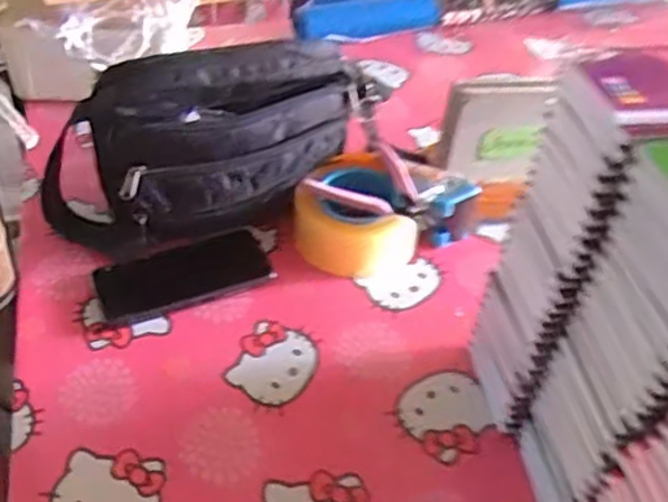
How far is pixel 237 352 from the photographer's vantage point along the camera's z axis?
2.190 ft

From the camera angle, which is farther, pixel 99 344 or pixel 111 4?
pixel 111 4

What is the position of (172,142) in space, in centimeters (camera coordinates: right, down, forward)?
(-14.3, -9.6, 67.5)

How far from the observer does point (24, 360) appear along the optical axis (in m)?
0.65

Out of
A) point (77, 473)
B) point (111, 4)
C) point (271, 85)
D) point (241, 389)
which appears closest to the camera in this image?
point (77, 473)

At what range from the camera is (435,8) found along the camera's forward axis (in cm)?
113.2

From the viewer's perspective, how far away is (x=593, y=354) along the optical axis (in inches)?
20.25

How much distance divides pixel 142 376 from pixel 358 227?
0.24m

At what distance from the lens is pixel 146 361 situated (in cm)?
65.5

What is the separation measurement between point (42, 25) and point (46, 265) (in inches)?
11.55

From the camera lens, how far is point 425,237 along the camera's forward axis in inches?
30.82

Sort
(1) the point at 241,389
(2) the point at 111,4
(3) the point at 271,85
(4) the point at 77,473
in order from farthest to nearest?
(2) the point at 111,4 > (3) the point at 271,85 > (1) the point at 241,389 > (4) the point at 77,473

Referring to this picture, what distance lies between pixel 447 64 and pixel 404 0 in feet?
0.36

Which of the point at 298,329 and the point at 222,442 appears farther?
the point at 298,329

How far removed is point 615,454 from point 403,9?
79.3cm

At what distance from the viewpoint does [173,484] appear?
57.0 centimetres

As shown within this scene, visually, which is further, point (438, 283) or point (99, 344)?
point (438, 283)

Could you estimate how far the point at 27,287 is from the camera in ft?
2.30

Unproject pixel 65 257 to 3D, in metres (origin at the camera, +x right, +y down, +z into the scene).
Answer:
(-0.265, 0.007, 0.745)

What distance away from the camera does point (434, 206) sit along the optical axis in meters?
0.76

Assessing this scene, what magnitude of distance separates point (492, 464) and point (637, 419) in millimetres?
168

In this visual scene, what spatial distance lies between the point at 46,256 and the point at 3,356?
11.5 cm

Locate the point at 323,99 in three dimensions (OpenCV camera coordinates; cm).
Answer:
(-1.1, -14.2, 73.2)
